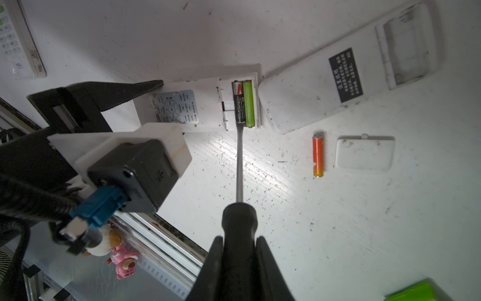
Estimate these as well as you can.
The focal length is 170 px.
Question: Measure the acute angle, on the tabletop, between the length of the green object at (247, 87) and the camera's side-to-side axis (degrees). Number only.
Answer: 86

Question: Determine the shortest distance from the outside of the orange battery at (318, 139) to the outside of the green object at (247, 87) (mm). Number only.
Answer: 61

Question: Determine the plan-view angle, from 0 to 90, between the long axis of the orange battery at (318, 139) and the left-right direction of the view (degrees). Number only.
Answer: 83

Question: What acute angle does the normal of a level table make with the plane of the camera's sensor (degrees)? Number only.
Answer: 64

